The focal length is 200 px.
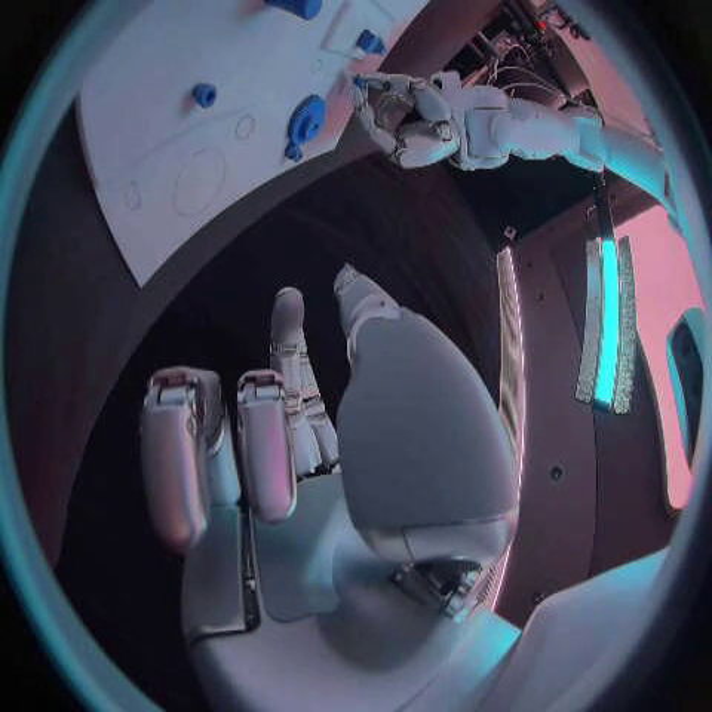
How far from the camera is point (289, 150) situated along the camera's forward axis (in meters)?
0.21

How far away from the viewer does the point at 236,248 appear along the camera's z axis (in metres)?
0.27

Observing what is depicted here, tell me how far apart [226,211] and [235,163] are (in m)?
0.06

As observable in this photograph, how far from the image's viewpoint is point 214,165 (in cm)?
13.2

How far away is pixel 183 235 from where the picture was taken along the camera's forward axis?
15.6 cm

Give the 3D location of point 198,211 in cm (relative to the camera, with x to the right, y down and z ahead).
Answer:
(-16.6, -12.4, 15.4)

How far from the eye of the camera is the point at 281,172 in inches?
9.77

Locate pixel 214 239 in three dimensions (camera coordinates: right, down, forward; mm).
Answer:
(-192, -129, 220)

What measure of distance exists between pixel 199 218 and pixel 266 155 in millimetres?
104

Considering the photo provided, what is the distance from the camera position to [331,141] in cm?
30.0

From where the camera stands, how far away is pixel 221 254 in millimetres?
252

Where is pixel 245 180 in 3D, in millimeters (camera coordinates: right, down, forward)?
(-134, -175, 191)

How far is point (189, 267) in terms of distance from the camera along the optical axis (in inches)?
7.97

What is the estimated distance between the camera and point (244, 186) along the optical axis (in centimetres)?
19.7
